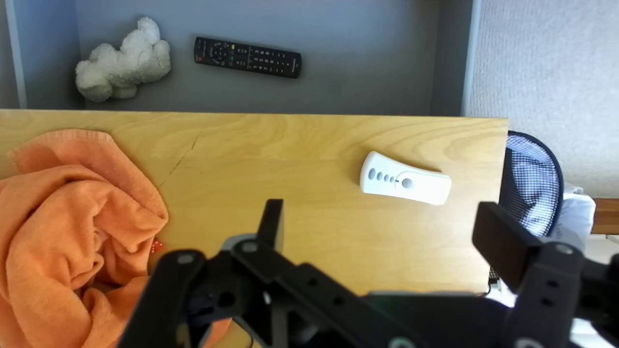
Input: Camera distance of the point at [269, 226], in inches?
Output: 5.2 inches
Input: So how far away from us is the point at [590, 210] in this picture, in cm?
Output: 101.8 centimetres
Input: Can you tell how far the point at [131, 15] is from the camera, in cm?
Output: 70.5 centimetres
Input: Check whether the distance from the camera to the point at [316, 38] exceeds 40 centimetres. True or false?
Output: true
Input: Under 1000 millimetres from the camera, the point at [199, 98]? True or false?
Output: true
